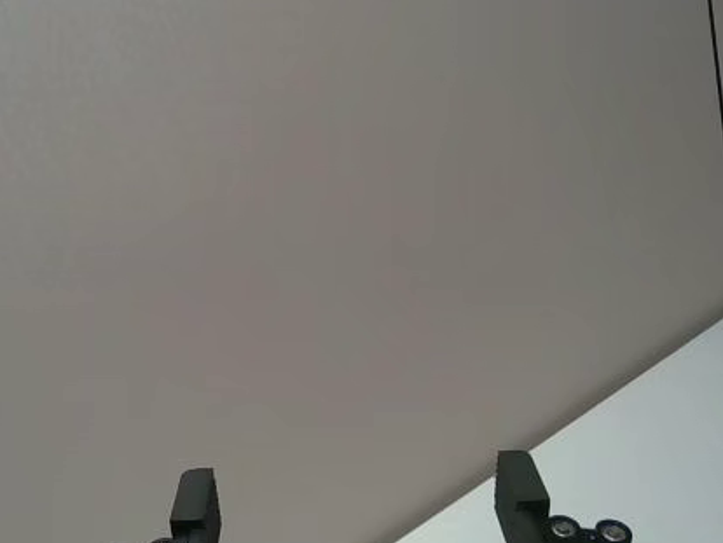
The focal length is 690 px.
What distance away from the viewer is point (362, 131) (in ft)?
1.159

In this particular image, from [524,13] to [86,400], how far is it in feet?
1.034

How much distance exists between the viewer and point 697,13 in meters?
0.489

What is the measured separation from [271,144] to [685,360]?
30.6 cm

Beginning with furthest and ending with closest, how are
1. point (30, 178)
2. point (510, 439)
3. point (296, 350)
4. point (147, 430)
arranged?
1. point (510, 439)
2. point (296, 350)
3. point (147, 430)
4. point (30, 178)

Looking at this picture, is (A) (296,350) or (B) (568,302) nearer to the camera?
(A) (296,350)

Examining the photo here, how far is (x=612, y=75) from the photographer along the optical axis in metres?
0.453

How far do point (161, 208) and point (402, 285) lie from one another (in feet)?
0.483

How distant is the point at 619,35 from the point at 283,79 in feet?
0.805

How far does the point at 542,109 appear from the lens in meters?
0.423

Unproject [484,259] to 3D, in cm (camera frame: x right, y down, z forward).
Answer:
(7.4, -0.7, 42.3)

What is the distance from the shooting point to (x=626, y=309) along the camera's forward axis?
0.511 m

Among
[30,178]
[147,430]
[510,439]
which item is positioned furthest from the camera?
[510,439]

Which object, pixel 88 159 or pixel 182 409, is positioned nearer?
pixel 88 159

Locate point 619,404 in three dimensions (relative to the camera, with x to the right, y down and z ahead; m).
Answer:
(0.156, 0.081, 0.428)

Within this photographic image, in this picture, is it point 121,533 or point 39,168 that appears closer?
point 39,168

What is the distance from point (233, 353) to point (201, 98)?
12.4 cm

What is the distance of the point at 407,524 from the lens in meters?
0.427

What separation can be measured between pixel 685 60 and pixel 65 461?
471 millimetres

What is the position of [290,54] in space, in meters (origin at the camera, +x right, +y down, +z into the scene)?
(-0.034, -0.102, 0.321)

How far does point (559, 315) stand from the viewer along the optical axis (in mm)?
472

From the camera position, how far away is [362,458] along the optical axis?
15.73 inches

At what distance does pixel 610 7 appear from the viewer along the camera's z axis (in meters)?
0.438
